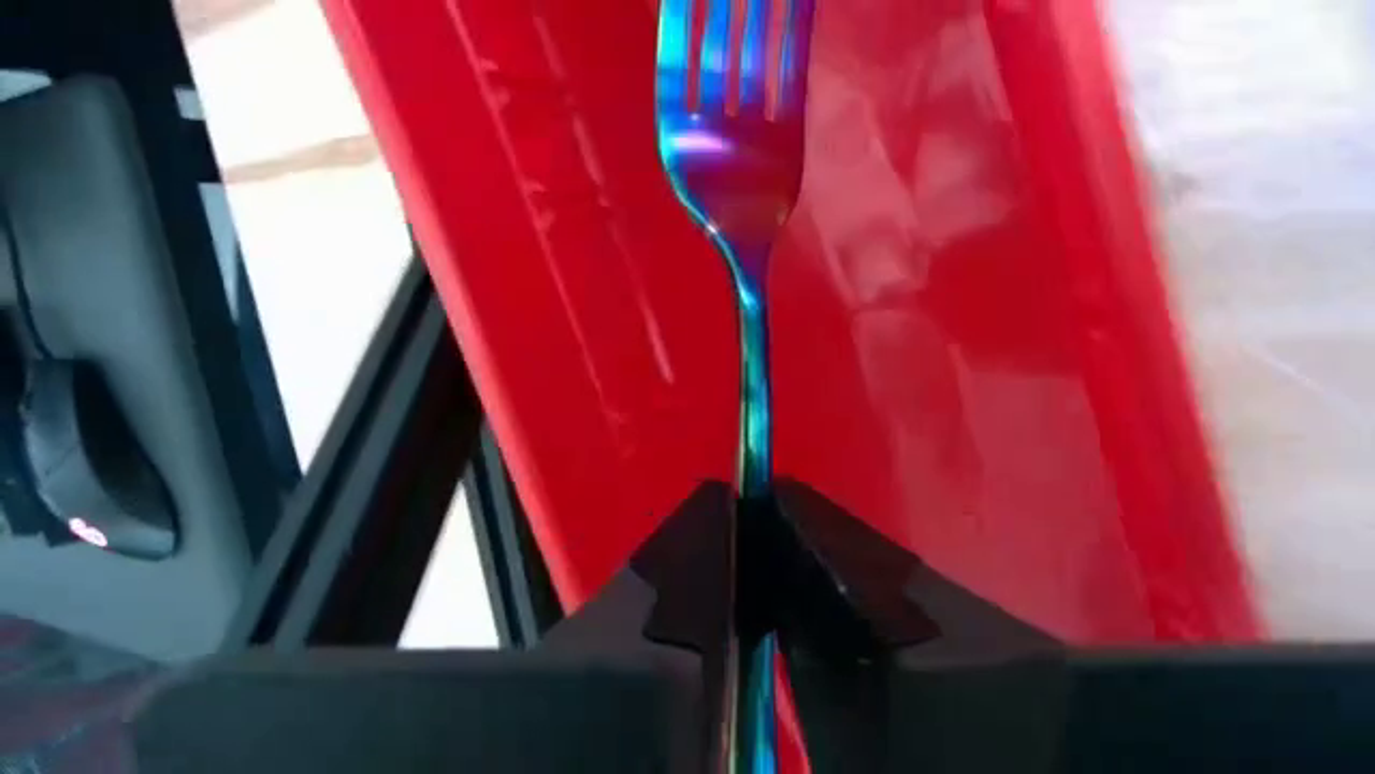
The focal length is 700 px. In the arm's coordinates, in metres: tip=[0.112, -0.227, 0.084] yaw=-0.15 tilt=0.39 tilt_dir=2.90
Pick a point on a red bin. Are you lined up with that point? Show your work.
Red bin: pixel (944, 323)
Where the gripper would land: (856, 370)
Offset right in the image: about 0.020 m
Offset up in the image: about 0.013 m
Image right, in the arm's axes = (cos(yaw), sin(yaw)) = (cos(-0.15), sin(-0.15)) = (0.989, -0.149)
Image up, in the arm's axes = (-sin(yaw), cos(yaw)) = (0.149, 0.989)
Move = offset right * image right + offset up * image up = 0.020 * (0.989, -0.149) + 0.013 * (0.149, 0.989) = (0.022, 0.010) m
Target = tip + move = (0.112, -0.227) + (0.022, 0.010) = (0.134, -0.217) m
Length of the move = sqrt(0.022^2 + 0.010^2) = 0.024 m
Lined up (within 0.02 m)? 0.024 >= 0.02, so no
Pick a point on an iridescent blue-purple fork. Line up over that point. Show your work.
Iridescent blue-purple fork: pixel (740, 194)
Where the gripper would land: (856, 370)
Offset right in the image: about -0.004 m
Offset up in the image: about 0.048 m
Image right, in the arm's axes = (cos(yaw), sin(yaw)) = (cos(-0.15), sin(-0.15)) = (0.989, -0.149)
Image up, in the arm's axes = (-sin(yaw), cos(yaw)) = (0.149, 0.989)
Move = offset right * image right + offset up * image up = -0.004 * (0.989, -0.149) + 0.048 * (0.149, 0.989) = (0.003, 0.048) m
Target = tip + move = (0.112, -0.227) + (0.003, 0.048) = (0.115, -0.179) m
Length of the move = sqrt(0.003^2 + 0.048^2) = 0.048 m
Lined up before the move (within 0.02 m)? 0.048 >= 0.02, so no
